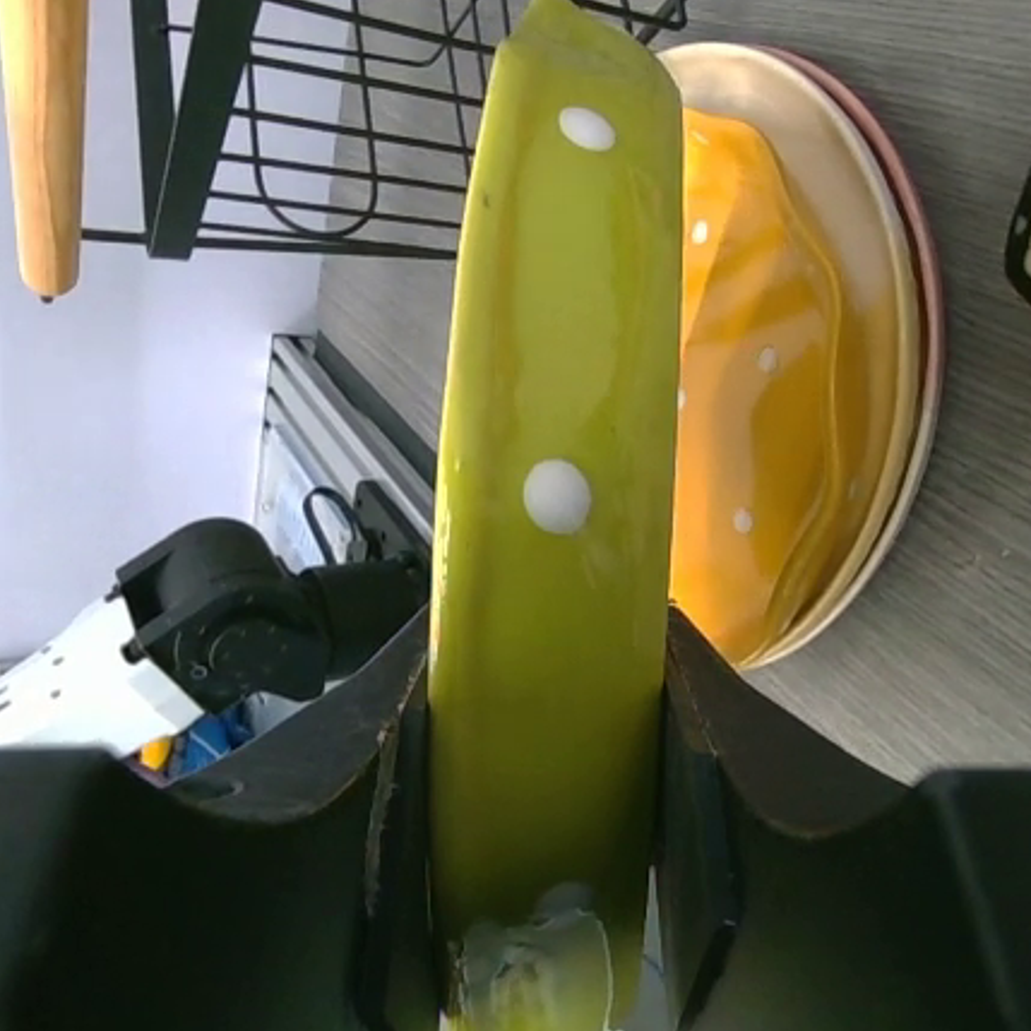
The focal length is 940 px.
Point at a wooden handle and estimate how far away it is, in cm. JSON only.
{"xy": [51, 20], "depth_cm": 20.5}
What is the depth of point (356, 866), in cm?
7.4
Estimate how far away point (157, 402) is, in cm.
71.0
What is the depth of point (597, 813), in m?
0.11
